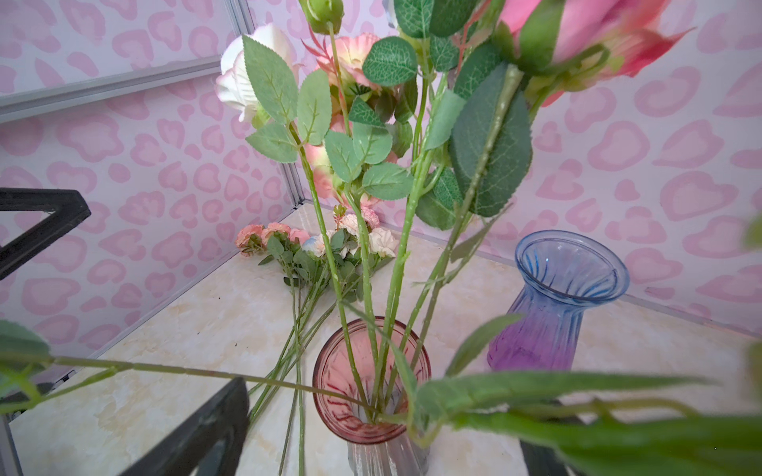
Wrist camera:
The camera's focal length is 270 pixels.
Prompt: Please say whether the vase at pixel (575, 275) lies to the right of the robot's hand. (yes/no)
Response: yes

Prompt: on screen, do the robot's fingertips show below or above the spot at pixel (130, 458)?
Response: above

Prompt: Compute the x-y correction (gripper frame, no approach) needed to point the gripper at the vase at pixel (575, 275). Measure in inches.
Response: right: 9.0, down: 3.3

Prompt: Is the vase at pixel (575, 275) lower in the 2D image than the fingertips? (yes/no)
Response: no

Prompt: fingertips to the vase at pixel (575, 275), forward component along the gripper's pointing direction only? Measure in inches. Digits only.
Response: 7.5

